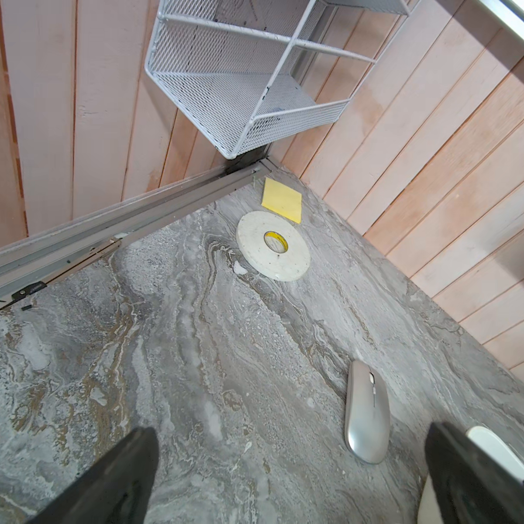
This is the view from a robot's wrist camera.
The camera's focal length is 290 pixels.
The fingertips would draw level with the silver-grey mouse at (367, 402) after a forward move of 17 cm.
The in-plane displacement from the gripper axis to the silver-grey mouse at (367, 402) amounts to 9 cm right and 19 cm down.
